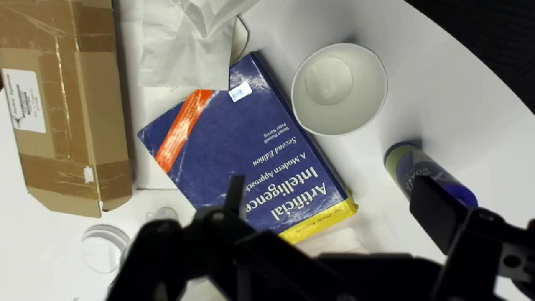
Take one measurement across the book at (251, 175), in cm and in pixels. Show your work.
Physical span ≈ 24.1 cm
Edges: (195, 91), (297, 242)
Span in the image = √((297 − 195)² + (242 − 91)²) = 182 px
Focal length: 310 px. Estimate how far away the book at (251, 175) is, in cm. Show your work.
Distance = focal length × physical span / span in the image = 310 × 24.1 / 182 = 41.0 cm
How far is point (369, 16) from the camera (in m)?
0.37
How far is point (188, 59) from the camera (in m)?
0.36
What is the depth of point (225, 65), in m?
0.36
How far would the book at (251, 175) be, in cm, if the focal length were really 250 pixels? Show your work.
Distance = focal length × physical span / span in the image = 250 × 24.1 / 182 = 33.1 cm
